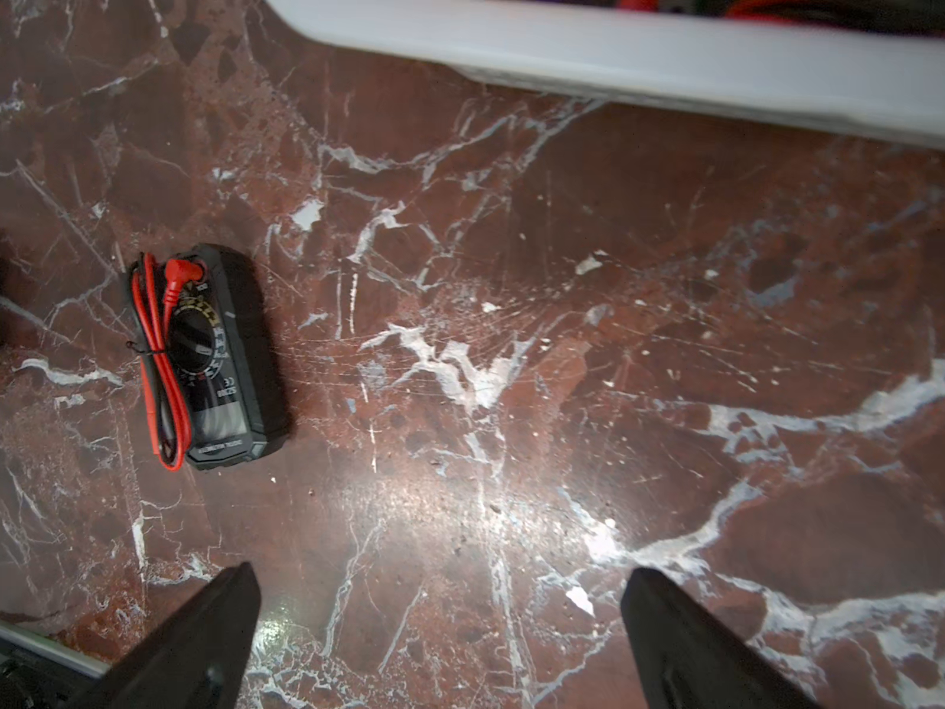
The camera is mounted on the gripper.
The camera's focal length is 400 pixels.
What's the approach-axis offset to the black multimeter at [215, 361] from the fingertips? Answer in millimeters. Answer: 139 mm.
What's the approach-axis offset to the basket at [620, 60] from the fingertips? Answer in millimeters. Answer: 42 mm.
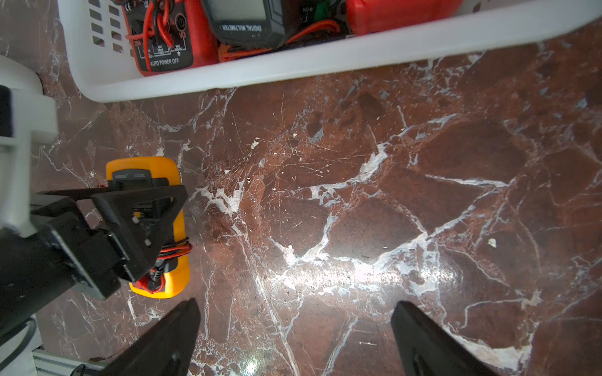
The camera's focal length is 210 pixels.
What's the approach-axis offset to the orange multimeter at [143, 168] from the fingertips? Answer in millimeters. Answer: 130 mm.
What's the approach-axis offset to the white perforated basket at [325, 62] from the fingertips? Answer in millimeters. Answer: 62 mm.
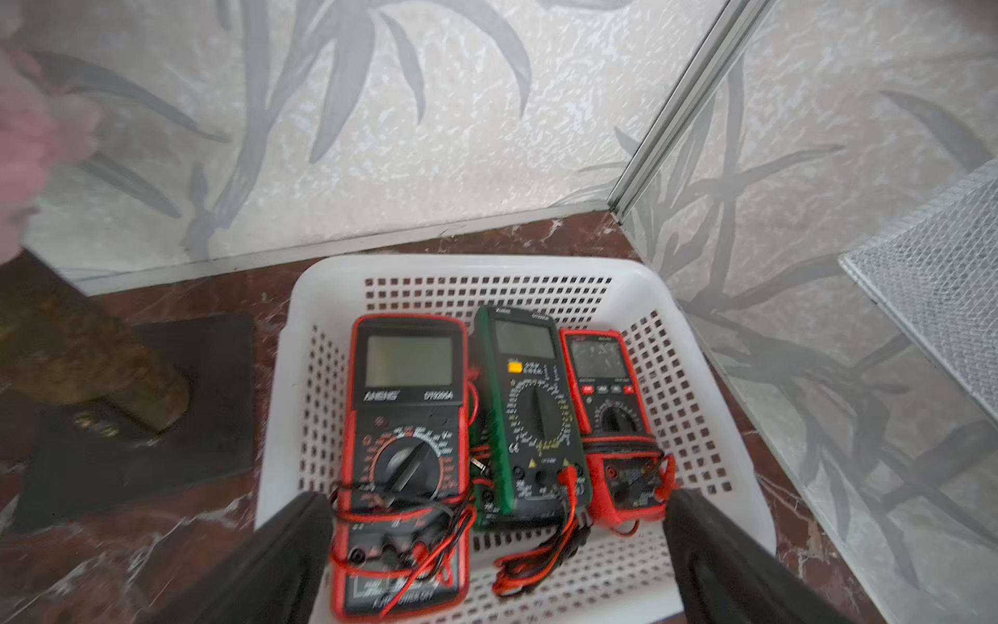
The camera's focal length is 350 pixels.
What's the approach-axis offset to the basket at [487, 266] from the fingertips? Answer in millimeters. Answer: 243 mm.
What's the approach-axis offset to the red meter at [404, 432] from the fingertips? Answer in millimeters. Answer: 120 mm.
